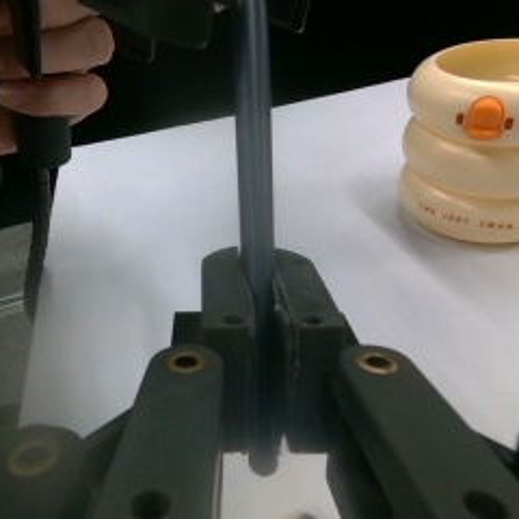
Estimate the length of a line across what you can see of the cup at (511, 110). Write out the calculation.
Physical size ~ 12.5 cm
Endpoints: (499, 242), (518, 39)
Size in the image = sqrt((518 - 499)**2 + (242 - 39)**2) = 204 px
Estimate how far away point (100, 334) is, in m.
0.277
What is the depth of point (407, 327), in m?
0.244
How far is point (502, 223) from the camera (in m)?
0.266
